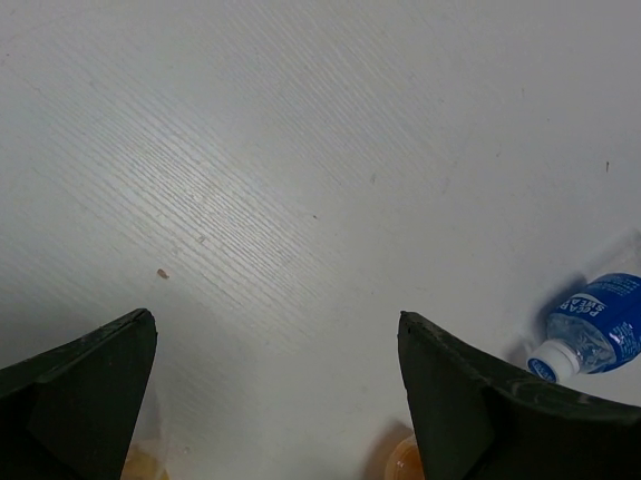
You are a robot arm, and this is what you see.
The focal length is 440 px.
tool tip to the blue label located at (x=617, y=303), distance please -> 0.318 meters
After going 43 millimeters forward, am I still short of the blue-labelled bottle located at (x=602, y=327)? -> yes
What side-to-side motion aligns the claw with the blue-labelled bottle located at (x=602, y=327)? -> 0.241 meters right
